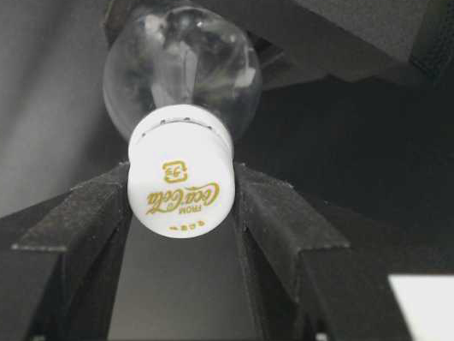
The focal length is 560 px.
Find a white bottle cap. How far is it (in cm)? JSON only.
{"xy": [181, 186], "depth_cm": 14.3}
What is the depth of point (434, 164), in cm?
36.5
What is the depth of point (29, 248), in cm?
9.0
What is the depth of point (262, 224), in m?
0.119
